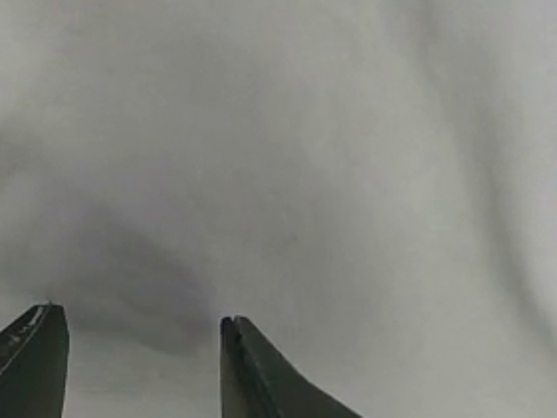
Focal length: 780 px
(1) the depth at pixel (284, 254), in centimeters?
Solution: ~15.7 centimeters
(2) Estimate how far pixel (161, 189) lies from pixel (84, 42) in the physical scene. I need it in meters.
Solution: ~0.031 meters
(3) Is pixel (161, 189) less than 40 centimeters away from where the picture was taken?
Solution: yep
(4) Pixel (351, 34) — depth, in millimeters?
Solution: ~138 millimeters
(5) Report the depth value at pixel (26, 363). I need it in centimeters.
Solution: ~11.0 centimeters
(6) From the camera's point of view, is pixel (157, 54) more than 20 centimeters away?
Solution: nope
